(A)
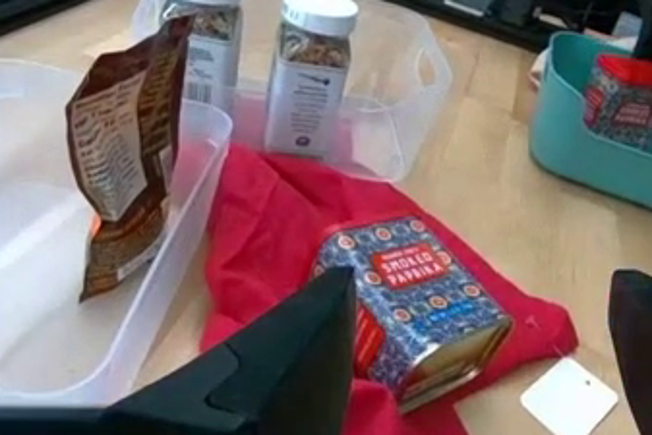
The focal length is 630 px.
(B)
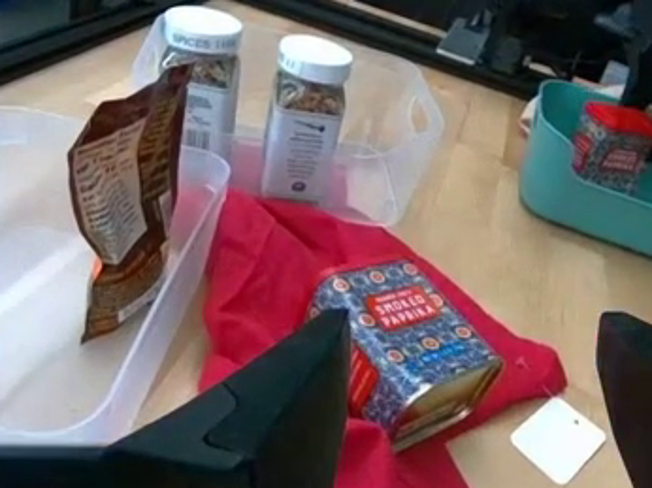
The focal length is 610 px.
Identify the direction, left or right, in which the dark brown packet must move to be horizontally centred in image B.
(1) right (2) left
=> 1
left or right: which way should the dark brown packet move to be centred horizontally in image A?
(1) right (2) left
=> 1
